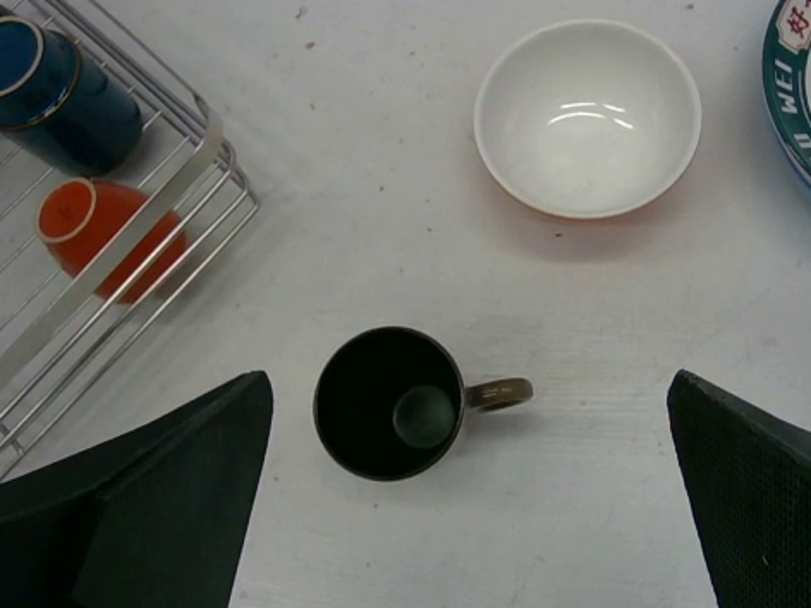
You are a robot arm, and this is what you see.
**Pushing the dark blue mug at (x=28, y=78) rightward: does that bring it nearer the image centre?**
Yes.

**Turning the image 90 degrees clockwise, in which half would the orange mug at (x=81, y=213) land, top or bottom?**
Top.

